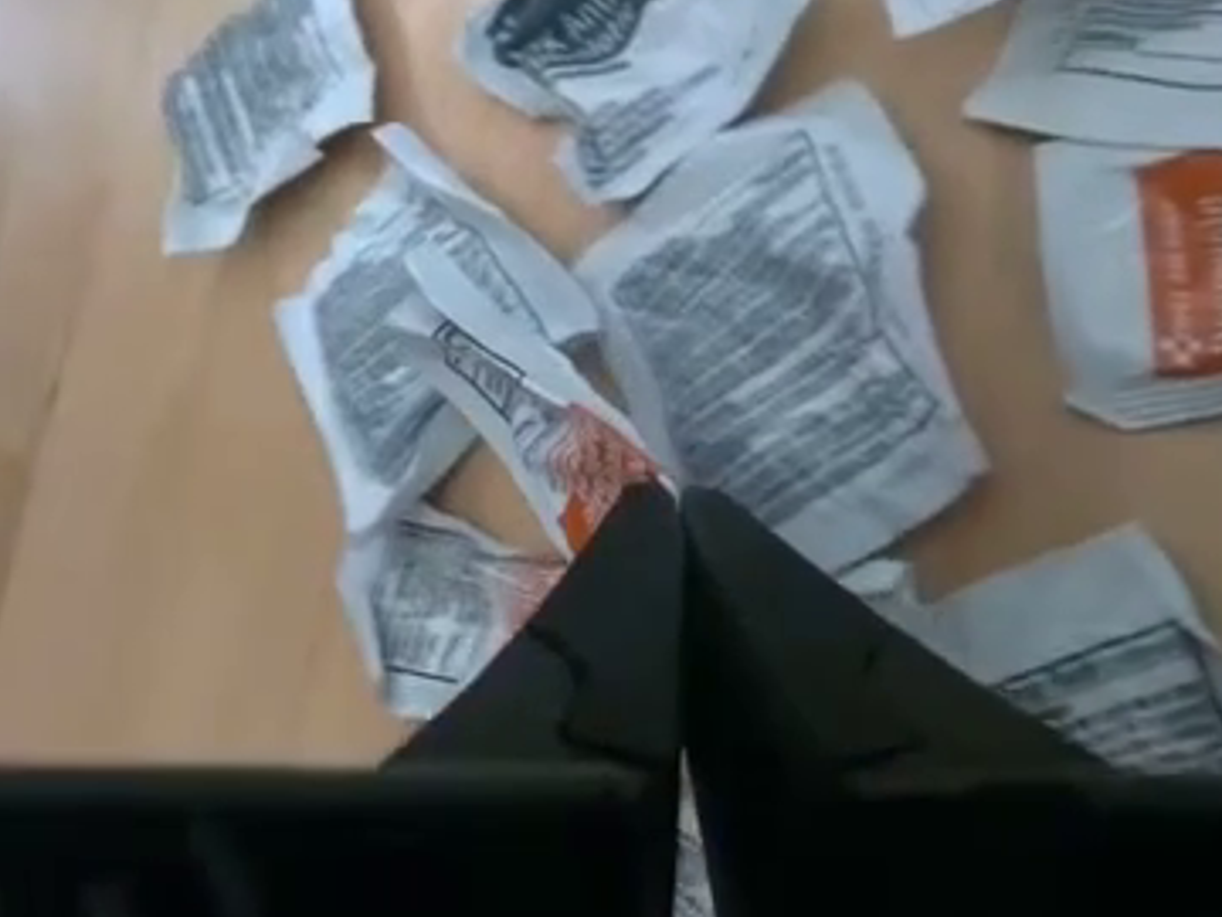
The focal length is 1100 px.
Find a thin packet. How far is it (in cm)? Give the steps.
Position in the image: (276, 86)
Endpoints: (164, 217), (352, 8)
Size in pixels = √((352 − 164)² + (217 − 8)²) = 281 px
Actual size ≈ 5.1 cm
Depth = focal length × actual size / size in pixels = 1100 × 5.1 / 281 = 20.0 cm
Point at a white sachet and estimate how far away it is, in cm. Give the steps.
Position in the image: (751, 276)
Endpoints: (632, 415), (922, 290)
Size in pixels = √((922 − 632)² + (415 − 290)²) = 316 px
Actual size ≈ 3.8 cm
Depth = focal length × actual size / size in pixels = 1100 × 3.8 / 316 = 13.2 cm
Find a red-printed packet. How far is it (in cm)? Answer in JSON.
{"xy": [504, 375], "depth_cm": 15.0}
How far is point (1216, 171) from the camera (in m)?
0.102
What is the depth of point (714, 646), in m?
0.082
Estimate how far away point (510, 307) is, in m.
0.152
